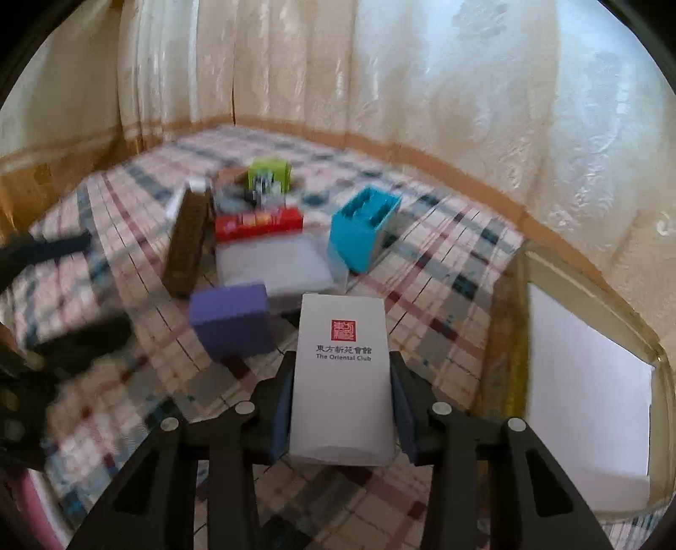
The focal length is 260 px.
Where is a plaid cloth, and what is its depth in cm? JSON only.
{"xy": [435, 272], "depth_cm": 20.3}
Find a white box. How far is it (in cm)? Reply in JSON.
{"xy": [341, 405], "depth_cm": 9.3}
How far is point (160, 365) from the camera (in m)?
0.12
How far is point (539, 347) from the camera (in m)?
0.15
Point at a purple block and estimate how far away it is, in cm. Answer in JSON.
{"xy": [228, 317], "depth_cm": 10.7}
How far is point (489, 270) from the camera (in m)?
0.22
